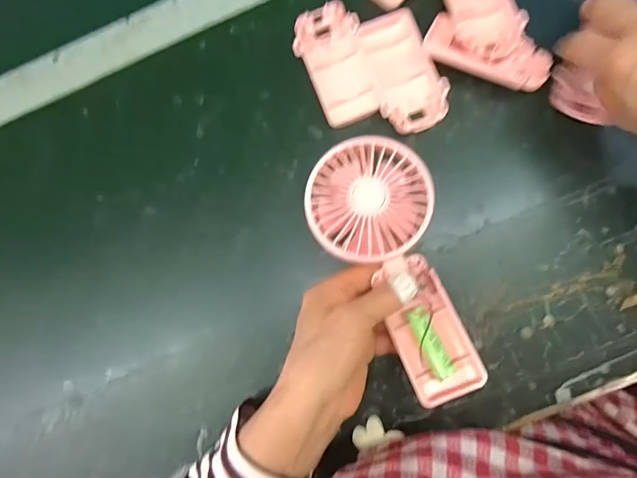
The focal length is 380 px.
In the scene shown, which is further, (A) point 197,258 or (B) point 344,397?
(A) point 197,258

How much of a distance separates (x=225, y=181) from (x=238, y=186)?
12mm

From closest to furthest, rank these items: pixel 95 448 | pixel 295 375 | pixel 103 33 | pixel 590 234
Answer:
pixel 295 375, pixel 590 234, pixel 95 448, pixel 103 33

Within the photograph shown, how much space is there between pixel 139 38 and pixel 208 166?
140 mm

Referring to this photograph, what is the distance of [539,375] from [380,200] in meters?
0.178

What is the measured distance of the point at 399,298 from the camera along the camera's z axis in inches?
9.80

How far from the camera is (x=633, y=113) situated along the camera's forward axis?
0.739ft

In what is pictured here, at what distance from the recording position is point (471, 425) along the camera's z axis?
28.4 centimetres

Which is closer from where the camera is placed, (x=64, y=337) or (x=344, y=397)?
(x=344, y=397)

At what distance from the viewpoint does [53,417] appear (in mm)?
317

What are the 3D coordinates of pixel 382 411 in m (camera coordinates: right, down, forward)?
(0.049, 0.132, 0.292)

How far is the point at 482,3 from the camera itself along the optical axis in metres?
0.293

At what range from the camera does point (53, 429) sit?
317 mm

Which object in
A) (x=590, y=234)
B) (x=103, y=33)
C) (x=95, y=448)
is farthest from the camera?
(x=103, y=33)

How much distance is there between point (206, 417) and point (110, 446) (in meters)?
0.082

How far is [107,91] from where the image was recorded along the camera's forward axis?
13.16 inches

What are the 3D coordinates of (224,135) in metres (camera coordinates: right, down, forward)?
(-0.079, -0.088, 0.327)

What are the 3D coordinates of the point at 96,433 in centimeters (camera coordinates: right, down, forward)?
(-17.8, 15.6, 31.2)

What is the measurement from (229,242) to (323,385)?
153 mm

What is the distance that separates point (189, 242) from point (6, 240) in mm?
156

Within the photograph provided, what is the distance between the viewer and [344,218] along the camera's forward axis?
26.3 centimetres

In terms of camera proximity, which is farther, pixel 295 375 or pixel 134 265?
pixel 134 265

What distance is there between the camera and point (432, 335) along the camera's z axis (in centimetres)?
25.6
